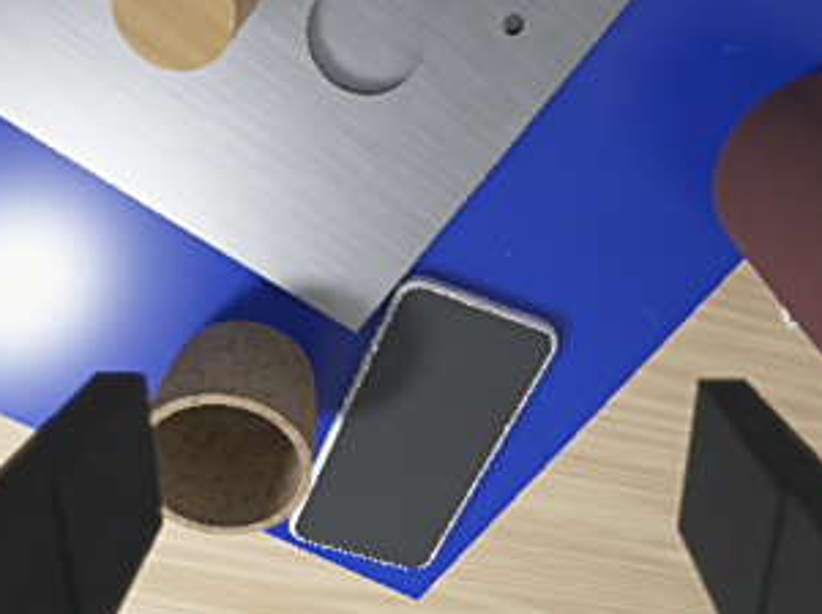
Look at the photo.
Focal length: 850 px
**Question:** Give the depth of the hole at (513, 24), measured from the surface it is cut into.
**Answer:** 0.007 metres

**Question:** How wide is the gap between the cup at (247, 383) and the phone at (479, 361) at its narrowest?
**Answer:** 0.013 metres

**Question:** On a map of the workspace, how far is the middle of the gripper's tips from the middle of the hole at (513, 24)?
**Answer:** 0.040 metres

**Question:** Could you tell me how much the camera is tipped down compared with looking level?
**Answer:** 61°

